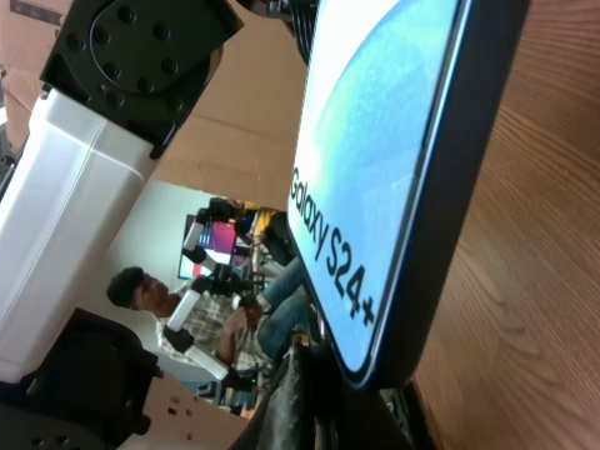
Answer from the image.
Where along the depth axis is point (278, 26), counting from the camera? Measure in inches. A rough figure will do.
32 inches
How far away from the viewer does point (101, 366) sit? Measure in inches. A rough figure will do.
12 inches
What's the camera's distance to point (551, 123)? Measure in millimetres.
379 millimetres
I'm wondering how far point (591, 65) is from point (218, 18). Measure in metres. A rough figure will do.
0.35 metres
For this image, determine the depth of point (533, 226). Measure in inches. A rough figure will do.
15 inches
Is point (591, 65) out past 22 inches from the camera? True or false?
False
